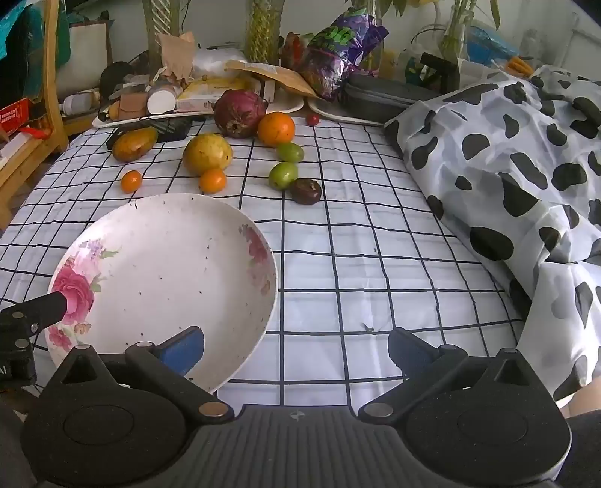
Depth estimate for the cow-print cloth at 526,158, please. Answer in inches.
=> Its depth is about 11.8in.
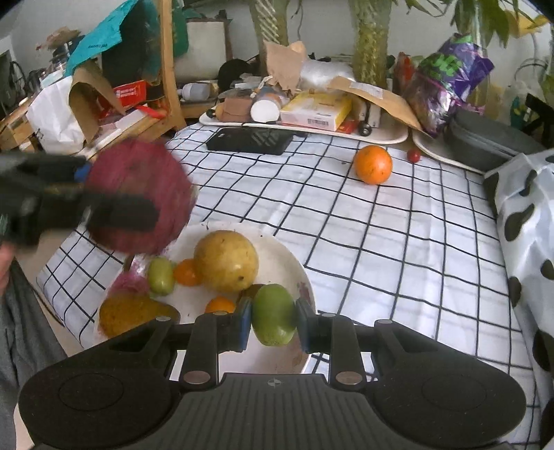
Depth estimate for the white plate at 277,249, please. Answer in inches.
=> Its depth is about 9.2in.
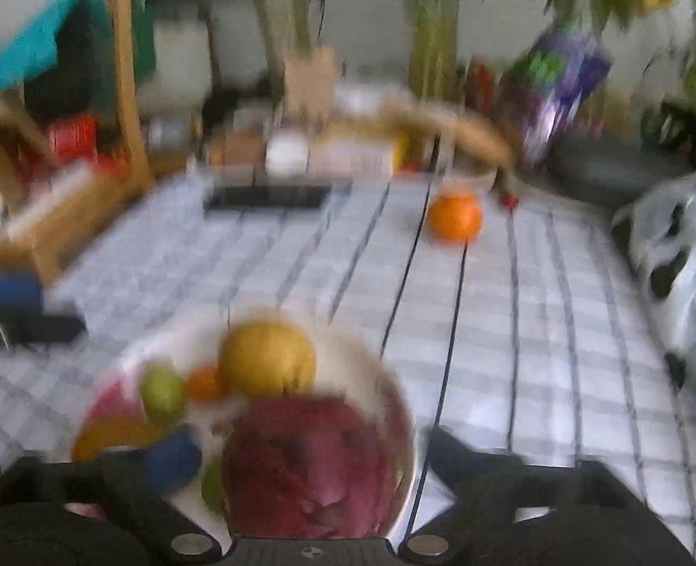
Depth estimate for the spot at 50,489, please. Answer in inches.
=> Its depth is about 2.3in.
